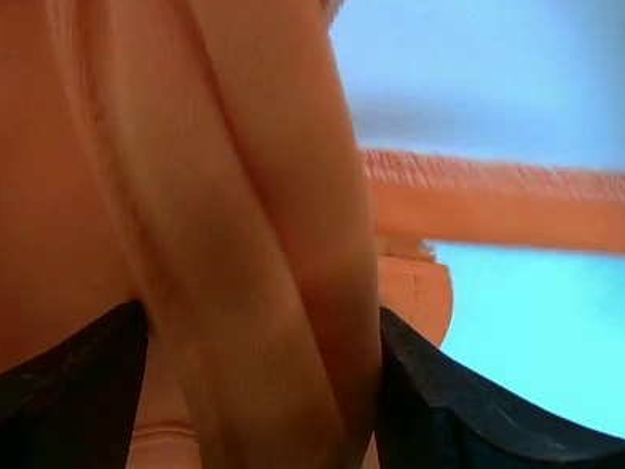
Input: Using depth, how far is the point at (x=187, y=75) from the point at (x=214, y=321)?
A. 0.027m B. 0.045m C. 0.017m
Output: B
Input: Distance of the point at (x=290, y=72) from the lens?
A. 0.104m B. 0.194m C. 0.055m D. 0.029m
Output: A
Input: Tell me if the point at (x=187, y=75) is farther away than the point at (x=15, y=420).
A. Yes B. No
Output: A
Input: Check whether the distance from the camera to the point at (x=526, y=276) exceeds 0.3m.
A. No B. Yes
Output: A
